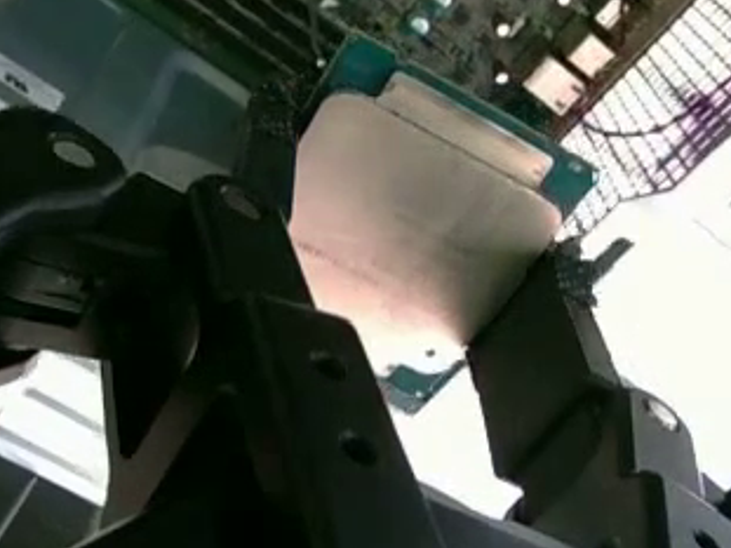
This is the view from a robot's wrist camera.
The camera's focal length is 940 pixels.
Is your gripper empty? No, it is holding a flat metal-topped piece with green edges.
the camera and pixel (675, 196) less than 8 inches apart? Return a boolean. False
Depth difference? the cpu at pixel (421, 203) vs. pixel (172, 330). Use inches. 1.6
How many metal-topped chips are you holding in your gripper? You are holding one metal-topped chip.
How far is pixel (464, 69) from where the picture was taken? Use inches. 16.5
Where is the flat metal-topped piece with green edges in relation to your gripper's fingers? Between the two fingers
